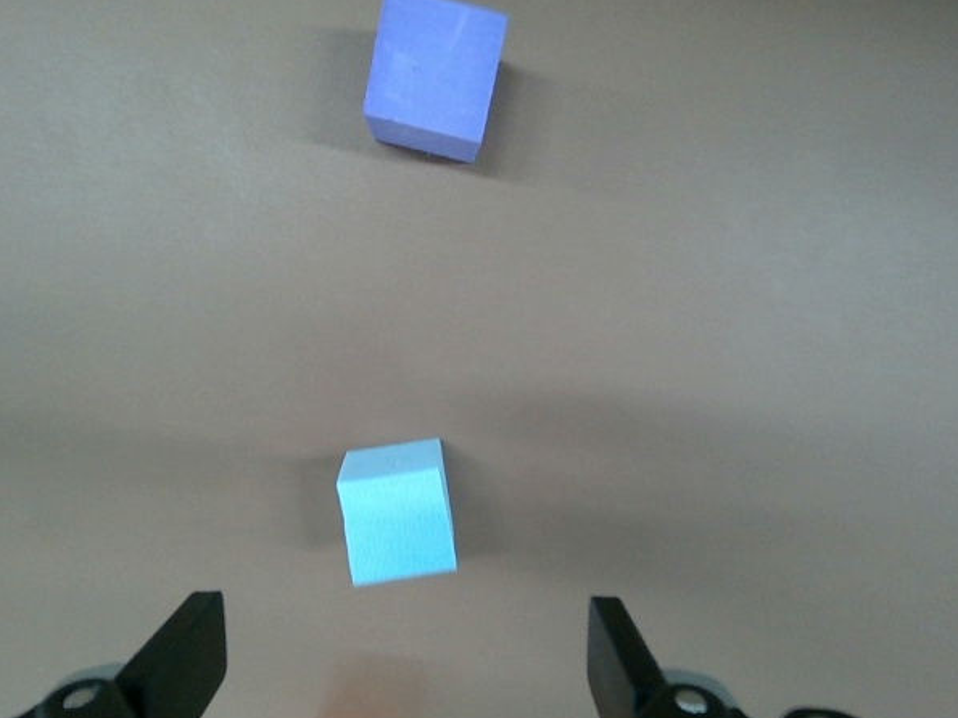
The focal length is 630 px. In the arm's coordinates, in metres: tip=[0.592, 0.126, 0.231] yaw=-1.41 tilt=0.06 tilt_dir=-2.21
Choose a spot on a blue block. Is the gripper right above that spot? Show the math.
Blue block: at (437, 47)
Going straight down, the gripper lands at: (417, 421)
Offset right in the picture ≈ 0.014 m
Offset up in the picture ≈ 0.198 m
Picture right, in the arm's axes = (cos(yaw), sin(yaw)) = (cos(-1.41), sin(-1.41)) = (0.160, -0.987)
Picture up, in the arm's axes = (-sin(yaw), cos(yaw)) = (0.987, 0.160)
Move = offset right × picture right + offset up × picture up = 0.014 × (0.160, -0.987) + 0.198 × (0.987, 0.160) = (0.198, 0.018) m
New position = tip + move = (0.592, 0.126) + (0.198, 0.018) = (0.790, 0.144) m
Length of the move = √(0.198² + 0.018²) = 0.199 m
Lined up (within 0.02 m)? 0.199 ≥ 0.02, so no
